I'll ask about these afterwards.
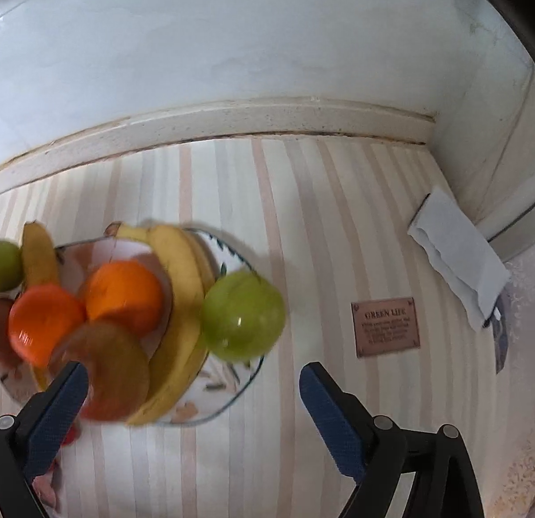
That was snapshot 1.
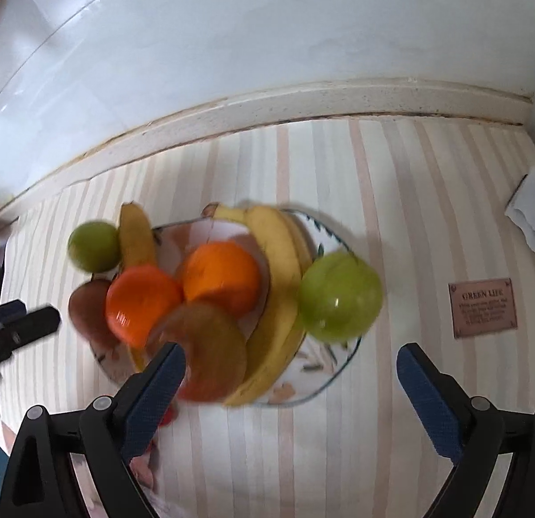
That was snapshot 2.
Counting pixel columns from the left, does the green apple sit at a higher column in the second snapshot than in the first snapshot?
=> Yes.
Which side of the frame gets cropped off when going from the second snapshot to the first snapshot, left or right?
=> Left.
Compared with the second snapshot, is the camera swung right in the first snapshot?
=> Yes.
